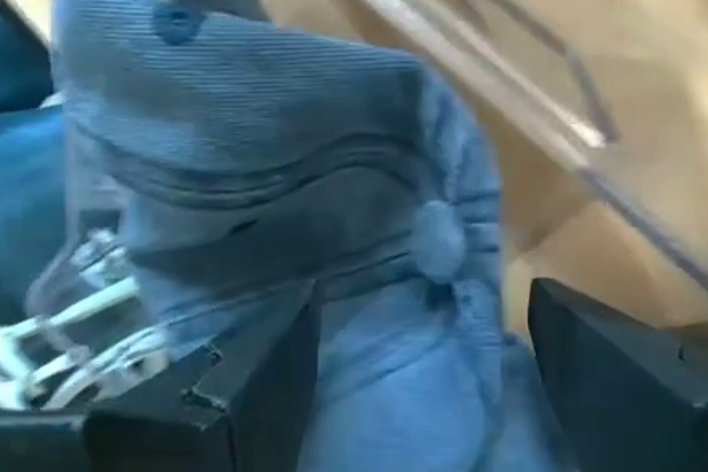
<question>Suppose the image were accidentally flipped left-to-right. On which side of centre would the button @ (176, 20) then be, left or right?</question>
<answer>right</answer>
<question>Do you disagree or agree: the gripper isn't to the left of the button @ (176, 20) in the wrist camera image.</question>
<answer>agree</answer>
